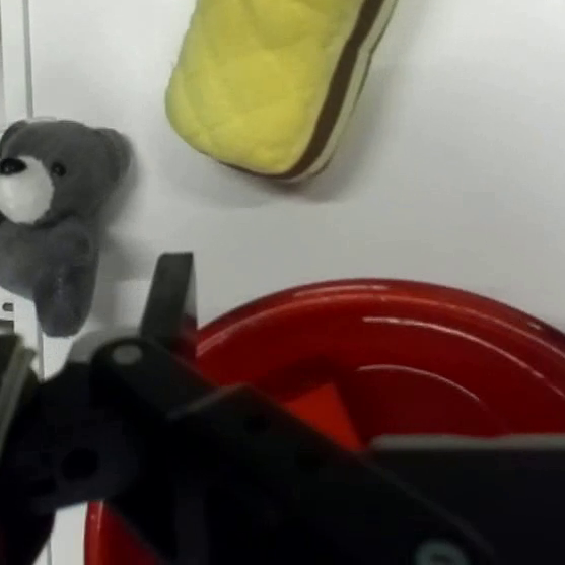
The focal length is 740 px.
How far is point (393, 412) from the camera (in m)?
0.224
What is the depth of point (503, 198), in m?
0.222
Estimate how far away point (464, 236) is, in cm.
22.5
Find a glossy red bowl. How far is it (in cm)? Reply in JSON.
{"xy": [429, 323], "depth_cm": 18.9}
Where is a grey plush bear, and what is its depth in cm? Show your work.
Position in the image: (49, 216)
Edge pixels: (14, 293), (62, 120)
Size in the image = sqrt((62 - 14)^2 + (293 - 120)^2) = 180 px
Physical size ≈ 5.5 cm
Depth = focal length * physical size / size in the image = 740 * 5.5 / 180 = 22.6 cm
